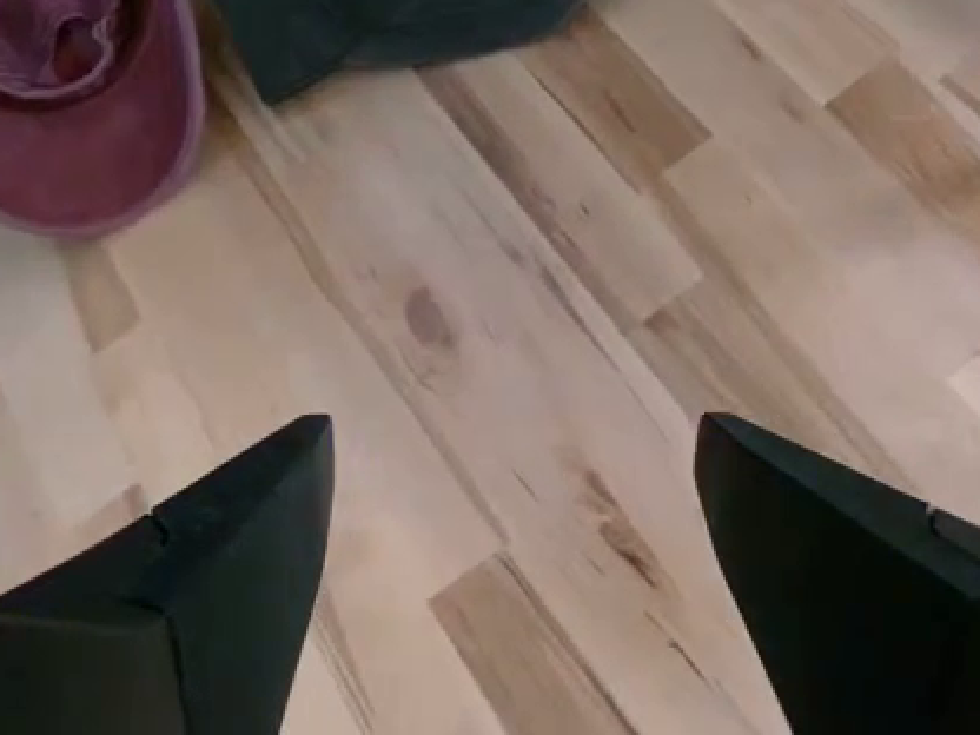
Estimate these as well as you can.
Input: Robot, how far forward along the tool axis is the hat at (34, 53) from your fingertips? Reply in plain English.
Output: Roughly 35.2 cm ahead of the tips.
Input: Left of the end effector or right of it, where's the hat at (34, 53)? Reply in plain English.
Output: That's left.
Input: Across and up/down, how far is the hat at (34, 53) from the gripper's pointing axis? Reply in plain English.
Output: Shift 24.8 cm to the left and 4.3 cm up.
